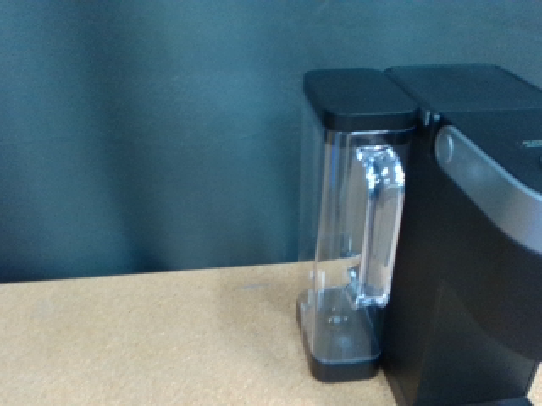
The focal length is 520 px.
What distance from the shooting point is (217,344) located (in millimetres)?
602

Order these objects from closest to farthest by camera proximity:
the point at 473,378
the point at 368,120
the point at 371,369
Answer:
1. the point at 368,120
2. the point at 473,378
3. the point at 371,369

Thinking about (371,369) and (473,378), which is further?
(371,369)

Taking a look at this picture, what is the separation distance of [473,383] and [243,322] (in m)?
0.27

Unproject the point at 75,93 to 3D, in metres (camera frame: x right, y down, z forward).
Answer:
(-0.232, -0.124, 0.594)

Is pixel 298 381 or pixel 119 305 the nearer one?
pixel 298 381

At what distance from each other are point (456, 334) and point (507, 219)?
166 mm

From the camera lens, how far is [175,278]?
70.5 centimetres

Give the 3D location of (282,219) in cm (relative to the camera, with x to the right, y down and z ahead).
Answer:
(0.3, 2.3, 70.3)

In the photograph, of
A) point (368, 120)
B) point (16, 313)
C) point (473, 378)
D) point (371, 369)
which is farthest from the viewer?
point (16, 313)

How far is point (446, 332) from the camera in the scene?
44.0cm

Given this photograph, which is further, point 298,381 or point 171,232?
point 171,232

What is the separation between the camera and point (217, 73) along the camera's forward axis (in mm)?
594

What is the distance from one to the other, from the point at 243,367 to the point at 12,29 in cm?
44.0

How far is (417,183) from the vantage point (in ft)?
1.41

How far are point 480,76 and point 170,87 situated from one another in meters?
0.33

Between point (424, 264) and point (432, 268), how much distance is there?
15 mm

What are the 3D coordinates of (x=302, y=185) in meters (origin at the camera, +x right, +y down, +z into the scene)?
(0.023, -0.018, 0.531)

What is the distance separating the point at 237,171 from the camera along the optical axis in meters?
0.66

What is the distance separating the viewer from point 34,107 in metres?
0.60

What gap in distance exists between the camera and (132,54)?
0.57 metres

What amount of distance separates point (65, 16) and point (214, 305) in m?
0.37

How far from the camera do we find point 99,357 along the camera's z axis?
58.3 cm
